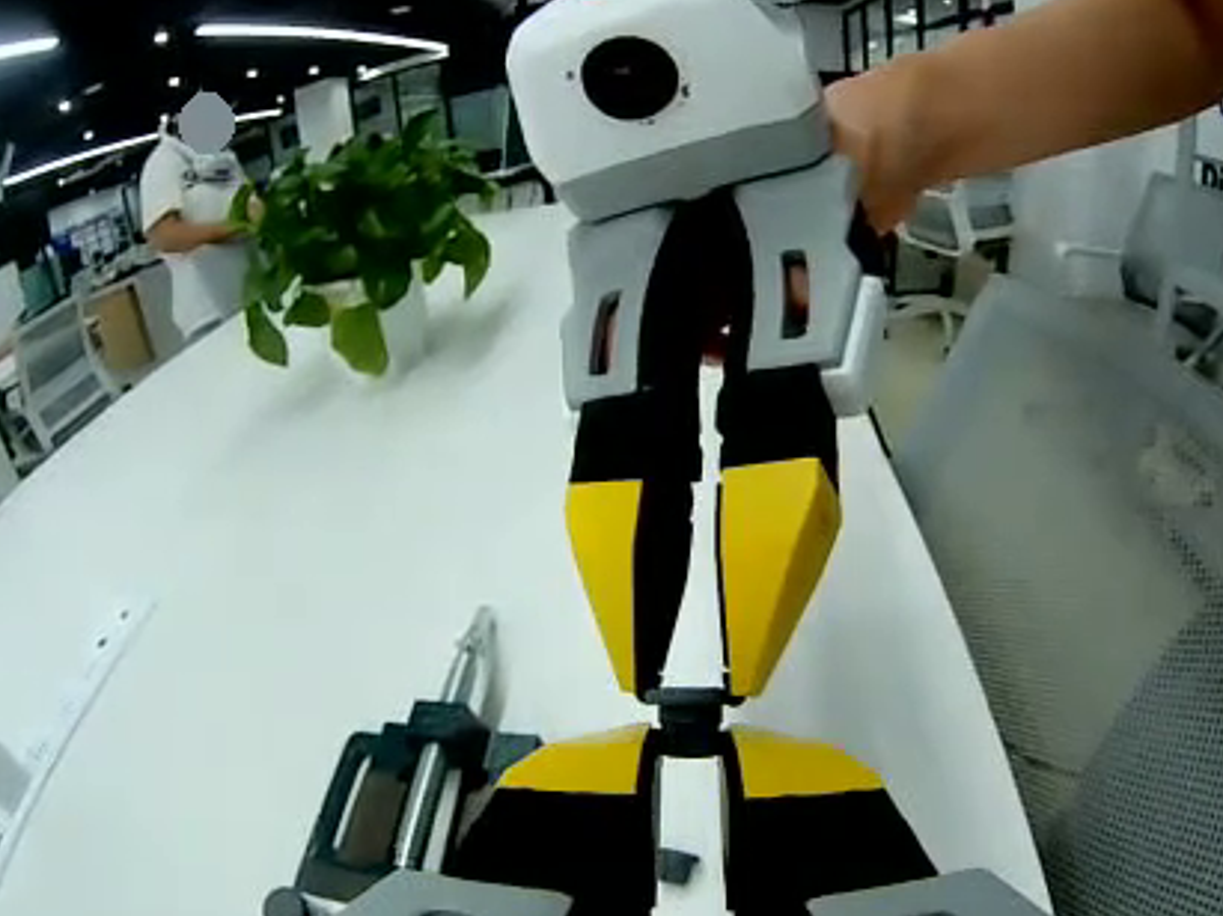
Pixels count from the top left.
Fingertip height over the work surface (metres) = 0.148
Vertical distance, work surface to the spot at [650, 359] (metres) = 0.199
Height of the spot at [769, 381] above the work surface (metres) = 0.201
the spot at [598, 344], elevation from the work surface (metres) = 0.201
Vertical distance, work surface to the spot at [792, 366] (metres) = 0.204
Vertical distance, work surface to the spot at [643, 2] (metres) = 0.285
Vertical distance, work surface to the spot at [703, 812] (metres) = 0.000
